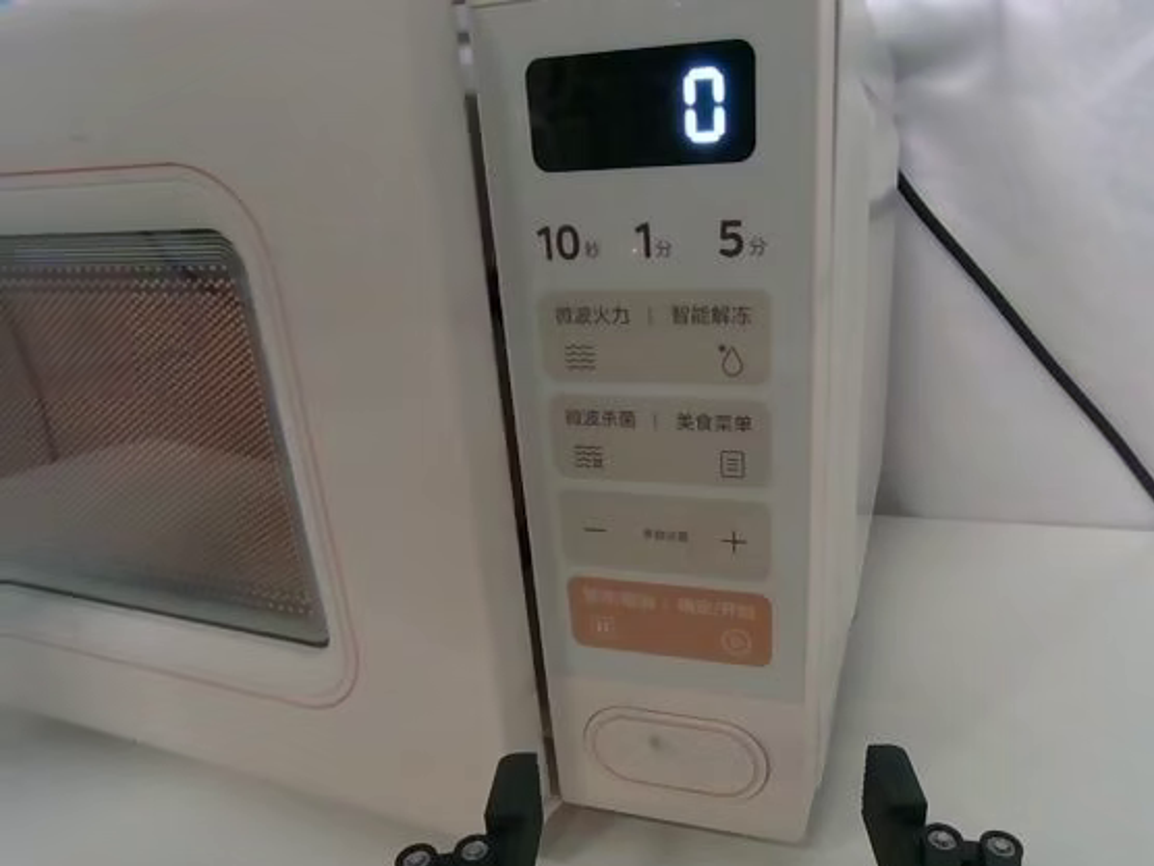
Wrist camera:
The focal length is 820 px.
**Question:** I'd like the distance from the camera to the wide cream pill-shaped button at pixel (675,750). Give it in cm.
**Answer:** roughly 24.8 centimetres

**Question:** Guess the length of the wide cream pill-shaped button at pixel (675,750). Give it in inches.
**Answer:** roughly 2.2 inches

